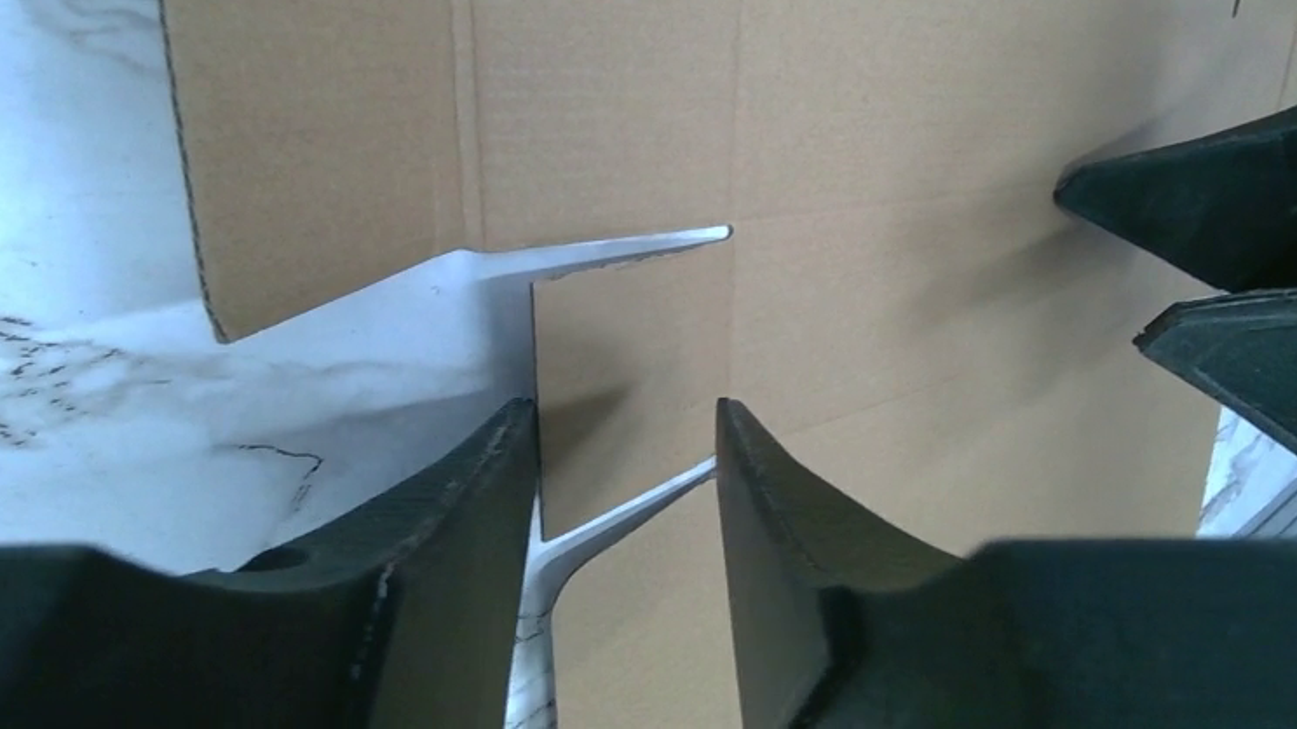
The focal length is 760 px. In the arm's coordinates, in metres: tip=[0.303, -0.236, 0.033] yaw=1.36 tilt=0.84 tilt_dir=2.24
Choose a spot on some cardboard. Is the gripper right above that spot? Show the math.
Cardboard: pixel (488, 70)
Spot straight below the gripper: (583, 391)
Gap right in the image ≈ -0.018 m
Gap up in the image ≈ 0.065 m
Image right, in the arm's axes = (cos(yaw), sin(yaw)) = (cos(1.36), sin(1.36)) = (0.209, 0.978)
Image up, in the arm's axes = (-sin(yaw), cos(yaw)) = (-0.978, 0.209)
Move = gap right × image right + gap up × image up = -0.018 × (0.209, 0.978) + 0.065 × (-0.978, 0.209) = (-0.067, -0.004) m
New position = tip + move = (0.303, -0.236) + (-0.067, -0.004) = (0.236, -0.240) m
Length of the move = √((-0.067)² + (-0.004)²) = 0.067 m
Lined up (within 0.02 m)? 0.067 ≥ 0.02, so no
